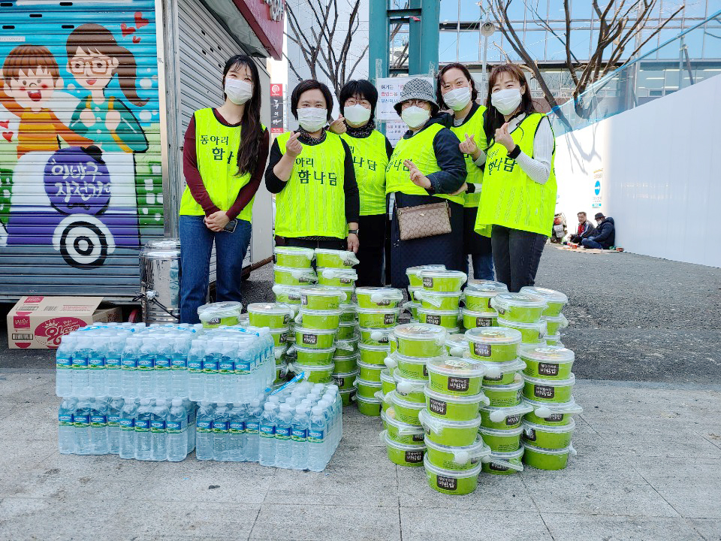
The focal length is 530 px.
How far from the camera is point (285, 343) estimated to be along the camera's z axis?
3475 millimetres

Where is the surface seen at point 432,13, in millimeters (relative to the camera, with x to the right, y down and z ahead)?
(845, -3022, 6273)

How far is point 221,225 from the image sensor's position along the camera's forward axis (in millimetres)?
3785

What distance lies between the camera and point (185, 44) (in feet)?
17.0

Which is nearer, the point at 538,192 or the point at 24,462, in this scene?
the point at 24,462

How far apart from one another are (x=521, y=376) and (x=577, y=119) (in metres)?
18.6

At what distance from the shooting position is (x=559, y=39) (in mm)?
18797

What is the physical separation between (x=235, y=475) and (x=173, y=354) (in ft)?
2.23

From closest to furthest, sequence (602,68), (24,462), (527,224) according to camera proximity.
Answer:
1. (24,462)
2. (527,224)
3. (602,68)

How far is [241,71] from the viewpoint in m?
3.82

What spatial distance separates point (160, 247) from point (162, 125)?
48.5 inches

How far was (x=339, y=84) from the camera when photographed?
12656mm

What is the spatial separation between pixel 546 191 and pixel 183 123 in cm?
352

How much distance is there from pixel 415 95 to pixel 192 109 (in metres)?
2.72

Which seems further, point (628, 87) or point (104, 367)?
point (628, 87)

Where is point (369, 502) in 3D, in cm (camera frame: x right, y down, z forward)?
(4, 104, 238)

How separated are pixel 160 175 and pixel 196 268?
162 centimetres

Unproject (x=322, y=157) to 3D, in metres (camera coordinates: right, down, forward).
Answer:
(-0.27, -0.80, 3.78)

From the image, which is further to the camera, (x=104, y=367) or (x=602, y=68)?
(x=602, y=68)

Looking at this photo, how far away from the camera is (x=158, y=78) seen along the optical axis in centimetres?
493

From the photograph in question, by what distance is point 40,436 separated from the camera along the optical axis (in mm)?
3016

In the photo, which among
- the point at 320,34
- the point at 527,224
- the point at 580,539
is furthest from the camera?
the point at 320,34

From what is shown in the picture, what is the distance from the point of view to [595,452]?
2936 mm
